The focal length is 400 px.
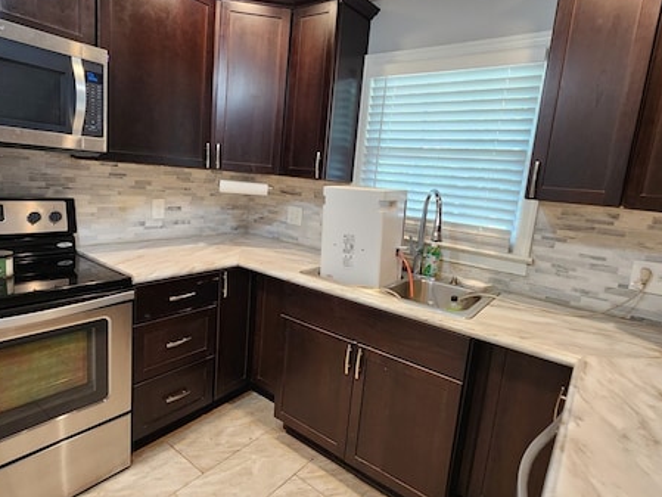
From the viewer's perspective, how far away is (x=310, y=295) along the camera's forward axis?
1.89 metres

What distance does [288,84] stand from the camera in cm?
221

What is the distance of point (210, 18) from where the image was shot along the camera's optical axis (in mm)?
2047

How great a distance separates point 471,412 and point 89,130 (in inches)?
73.3

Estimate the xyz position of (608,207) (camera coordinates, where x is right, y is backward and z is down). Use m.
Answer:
(1.02, -1.54, -0.15)

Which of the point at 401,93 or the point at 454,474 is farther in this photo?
the point at 401,93

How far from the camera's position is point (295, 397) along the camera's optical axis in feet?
6.59

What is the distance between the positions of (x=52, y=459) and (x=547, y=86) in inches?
90.6

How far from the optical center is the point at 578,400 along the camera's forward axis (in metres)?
0.99

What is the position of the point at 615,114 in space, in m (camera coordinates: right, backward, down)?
(0.95, -1.39, -0.45)

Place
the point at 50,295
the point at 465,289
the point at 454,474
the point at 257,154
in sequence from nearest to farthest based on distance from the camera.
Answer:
the point at 50,295 → the point at 454,474 → the point at 465,289 → the point at 257,154

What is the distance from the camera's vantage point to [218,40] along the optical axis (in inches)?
82.3

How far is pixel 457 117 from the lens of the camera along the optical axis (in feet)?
6.69

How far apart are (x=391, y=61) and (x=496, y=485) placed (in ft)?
6.64

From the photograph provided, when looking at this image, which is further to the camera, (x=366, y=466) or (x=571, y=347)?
(x=366, y=466)

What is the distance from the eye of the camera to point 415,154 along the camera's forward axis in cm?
219

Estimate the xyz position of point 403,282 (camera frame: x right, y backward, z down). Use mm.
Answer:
(348, -1988, 165)

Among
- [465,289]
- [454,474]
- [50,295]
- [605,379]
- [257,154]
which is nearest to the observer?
[605,379]

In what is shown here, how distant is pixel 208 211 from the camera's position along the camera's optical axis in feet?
8.68

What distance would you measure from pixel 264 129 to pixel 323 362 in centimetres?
131

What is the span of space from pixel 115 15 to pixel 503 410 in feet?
7.31

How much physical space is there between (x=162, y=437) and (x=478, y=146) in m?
2.14

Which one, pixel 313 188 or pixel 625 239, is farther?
pixel 313 188
